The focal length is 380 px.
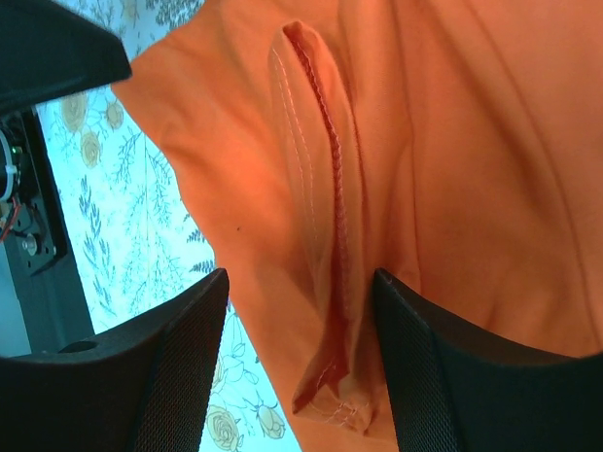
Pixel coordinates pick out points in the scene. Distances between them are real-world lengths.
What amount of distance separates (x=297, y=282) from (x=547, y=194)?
10.2 cm

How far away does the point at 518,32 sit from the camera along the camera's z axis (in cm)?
11.8

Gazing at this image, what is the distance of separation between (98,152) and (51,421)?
263mm

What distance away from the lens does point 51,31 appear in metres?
0.09

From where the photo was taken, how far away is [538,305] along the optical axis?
12.5cm

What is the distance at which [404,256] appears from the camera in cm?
14.5

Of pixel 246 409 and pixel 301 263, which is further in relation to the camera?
pixel 246 409

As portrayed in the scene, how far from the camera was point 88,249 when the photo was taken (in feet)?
0.96

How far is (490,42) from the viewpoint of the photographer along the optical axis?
122 mm

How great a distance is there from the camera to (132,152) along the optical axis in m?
0.25

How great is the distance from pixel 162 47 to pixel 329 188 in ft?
0.41

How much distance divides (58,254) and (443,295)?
310 millimetres

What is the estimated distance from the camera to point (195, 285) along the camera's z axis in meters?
0.12

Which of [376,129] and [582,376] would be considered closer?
[582,376]

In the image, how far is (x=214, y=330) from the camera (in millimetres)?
125

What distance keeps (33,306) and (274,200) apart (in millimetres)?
312

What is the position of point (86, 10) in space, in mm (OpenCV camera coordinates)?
(-154, -155, 272)

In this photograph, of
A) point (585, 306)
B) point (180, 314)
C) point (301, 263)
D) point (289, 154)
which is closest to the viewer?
point (180, 314)

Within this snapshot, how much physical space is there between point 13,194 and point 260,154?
11.17 inches

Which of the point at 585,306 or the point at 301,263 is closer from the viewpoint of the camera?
the point at 585,306

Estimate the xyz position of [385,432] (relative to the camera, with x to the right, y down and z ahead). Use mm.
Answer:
(34, 83, 153)

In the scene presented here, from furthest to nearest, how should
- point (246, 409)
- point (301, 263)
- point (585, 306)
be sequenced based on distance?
point (246, 409), point (301, 263), point (585, 306)

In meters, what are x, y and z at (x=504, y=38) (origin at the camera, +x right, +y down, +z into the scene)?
(0.064, -0.060, 0.120)
